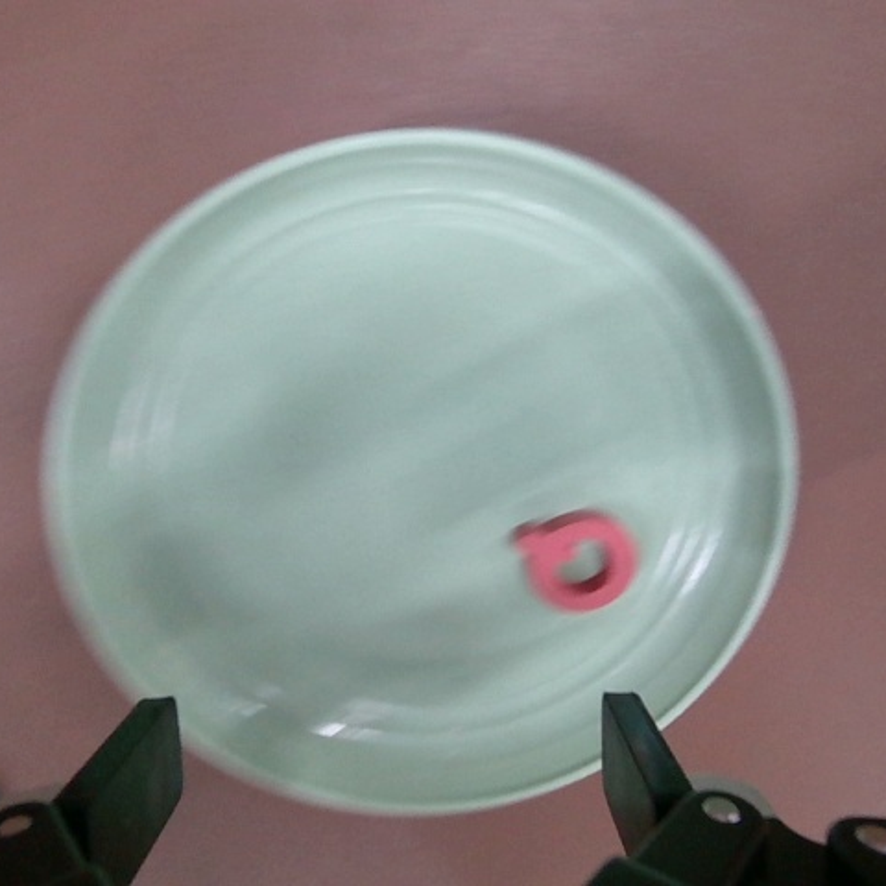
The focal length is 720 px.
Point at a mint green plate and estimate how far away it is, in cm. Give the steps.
Pixel: (403, 346)
Edge pixels: (45, 471), (794, 471)
Apparent size = 794 - 45 = 749 px
True size ≈ 19.6 cm
Distance from the camera = focal length · true size / apparent size = 720 · 19.6 / 749 = 18.8 cm
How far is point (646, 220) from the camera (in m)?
0.170
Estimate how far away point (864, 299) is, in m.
0.202
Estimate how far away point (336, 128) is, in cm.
18.2
